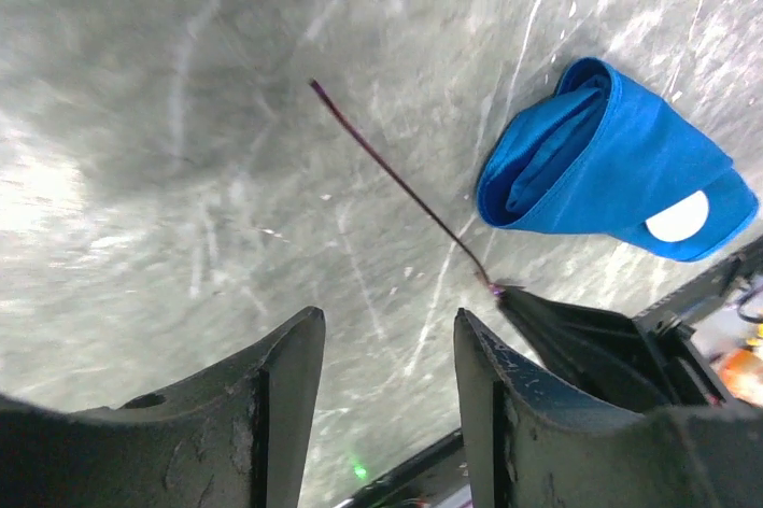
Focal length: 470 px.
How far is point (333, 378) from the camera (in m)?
0.265
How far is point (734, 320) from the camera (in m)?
0.748
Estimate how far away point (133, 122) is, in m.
0.138
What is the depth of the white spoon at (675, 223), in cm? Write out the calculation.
True size ≈ 4.5 cm
Edges: (653, 236), (708, 206)
Apparent size = √((708 − 653)² + (236 − 206)²) = 63 px
Distance from the camera = focal length × true size / apparent size = 470 × 4.5 / 63 = 33.6 cm
